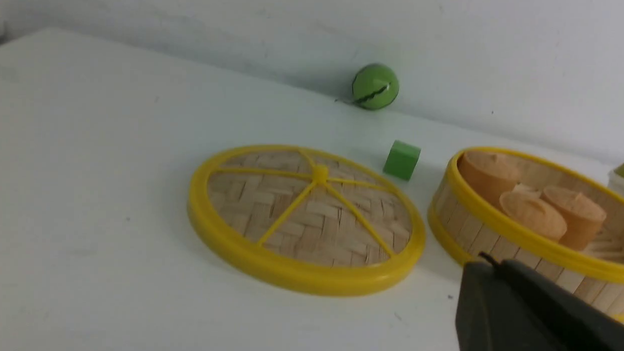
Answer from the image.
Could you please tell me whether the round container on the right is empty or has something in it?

It has several brown, rounded pieces in it.

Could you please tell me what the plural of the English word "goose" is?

The plural of "goose" is "geese".

Taking the spot at pixel (264,155) as the reference, how far behind it is the spot at pixel (278,91) in depth (inches)? Reply in plain English.

Close to 10.3 in.

How far do you reckon the spot at pixel (42,70) is from the lid at pixel (304,219) (inches)? Reply in plain English.

Around 16.3 in, point to point.

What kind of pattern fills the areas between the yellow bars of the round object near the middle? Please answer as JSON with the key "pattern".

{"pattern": "woven"}

is the lid at pixel (304,219) further away than 8 in from cam
Reply YES or NO.

YES

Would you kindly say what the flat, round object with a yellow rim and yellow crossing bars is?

A toy steamer basket lid

How much farther from the viewer is the spot at pixel (127,89) than the spot at pixel (159,212) (inches)? Reply in plain English.

Around 7.7 in, I think.

